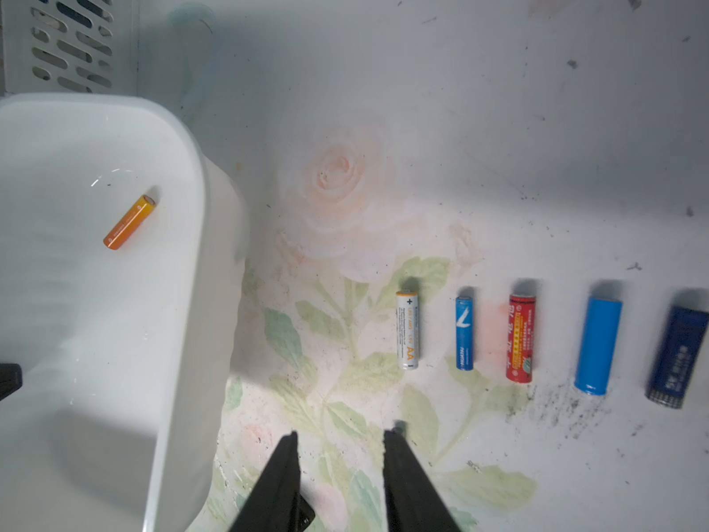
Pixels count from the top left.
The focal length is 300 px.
In this picture, how far from the camera is pixel [257, 343]?
(1) 51.3 cm
(2) 36.2 cm
(3) 17.9 cm
(4) 25.5 cm
-> 4
Roughly how far is pixel [618, 349] from pixel [226, 458] in the actual scene?
(1) 16.8 cm
(2) 31.8 cm
-> 2
please estimate depth for pixel [301, 392]
(1) 24.5 cm
(2) 16.7 cm
(3) 52.8 cm
(4) 35.9 cm
-> 1
Estimate the camera's range to pixel [88, 415].
(1) 10.4 cm
(2) 48.7 cm
(3) 22.5 cm
(4) 105.5 cm
-> 3
Work out whether pixel [618, 349] or pixel [359, 406] is the more distant one.
(1) pixel [359, 406]
(2) pixel [618, 349]
-> 1
what is distance of pixel [226, 458] to the camera
(1) 27.8 cm
(2) 12.8 cm
(3) 60.5 cm
-> 1
What's the distance from my viewpoint to pixel [237, 73]?
(1) 24.3 cm
(2) 44.7 cm
-> 1
